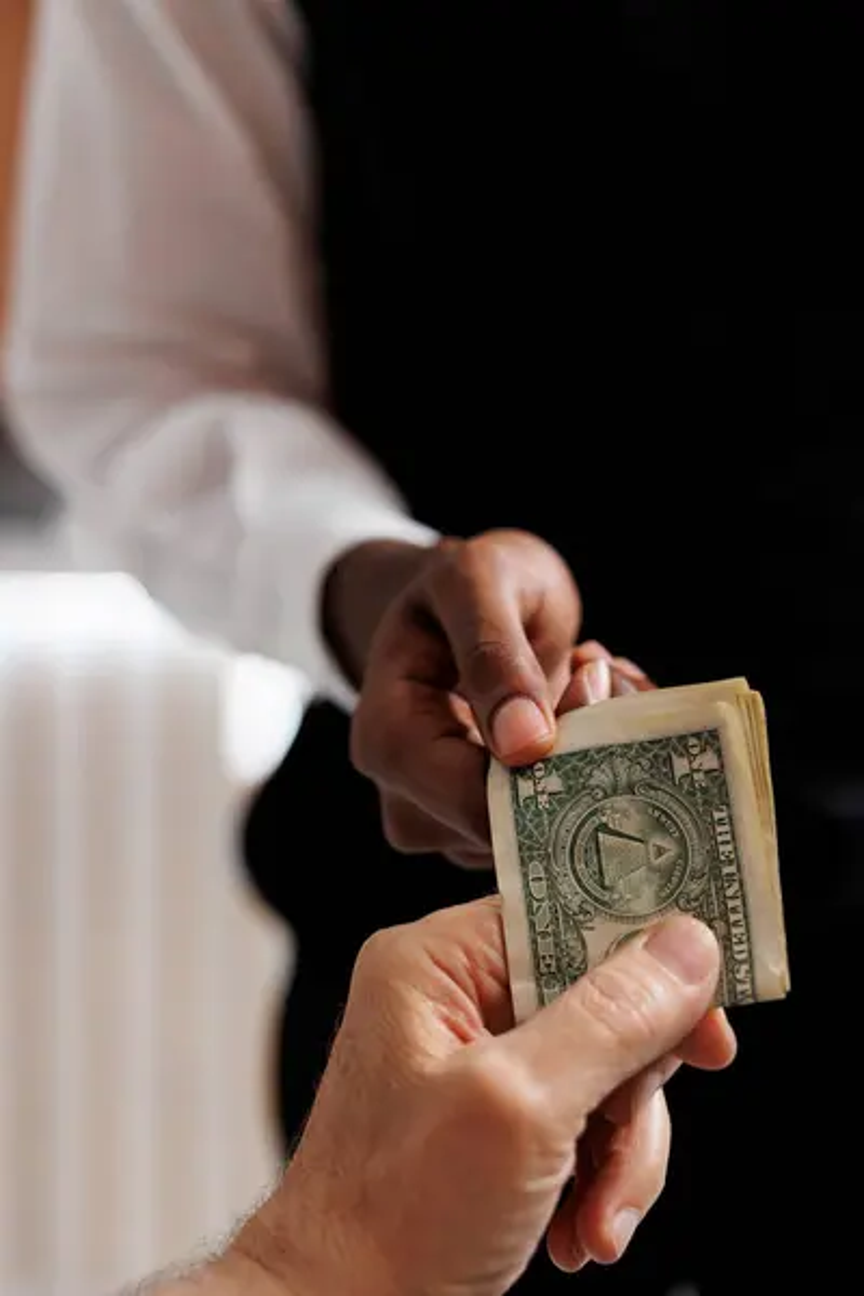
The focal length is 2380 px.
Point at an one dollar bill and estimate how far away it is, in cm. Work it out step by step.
Location: (644, 841)
Opposite edges: (510, 953), (765, 733)
Size in the image = sqrt((765 - 510)**2 + (953 - 733)**2) = 337 px
Actual size ~ 8.6 cm
Distance = focal length * actual size / size in the image = 2380 * 8.6 / 337 = 60.7 cm
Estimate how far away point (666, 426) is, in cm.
78.7
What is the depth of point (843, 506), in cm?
76.5
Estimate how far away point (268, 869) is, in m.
0.873
